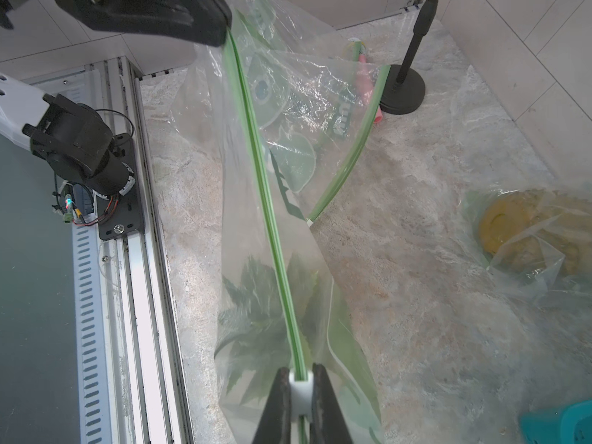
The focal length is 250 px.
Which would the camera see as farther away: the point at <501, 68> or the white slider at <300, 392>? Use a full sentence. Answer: In this photo, of the point at <501, 68> and the white slider at <300, 392>, the more distant one is the point at <501, 68>.
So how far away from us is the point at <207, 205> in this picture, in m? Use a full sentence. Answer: The distance between the lens and the point at <207, 205> is 0.46 m.
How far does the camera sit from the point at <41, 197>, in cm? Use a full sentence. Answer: The point at <41, 197> has a depth from the camera of 47 cm.
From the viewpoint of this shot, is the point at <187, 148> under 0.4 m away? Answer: No
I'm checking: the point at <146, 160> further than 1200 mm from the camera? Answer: No
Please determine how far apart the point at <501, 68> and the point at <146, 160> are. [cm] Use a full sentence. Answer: Between the point at <501, 68> and the point at <146, 160>, the distance is 74 cm.
